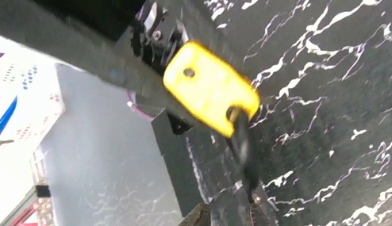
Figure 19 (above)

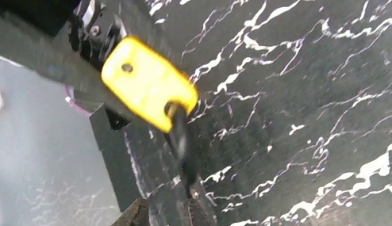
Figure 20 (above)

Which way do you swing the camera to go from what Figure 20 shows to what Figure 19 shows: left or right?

Left

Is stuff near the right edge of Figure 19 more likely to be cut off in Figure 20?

No

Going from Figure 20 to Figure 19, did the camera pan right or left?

Left

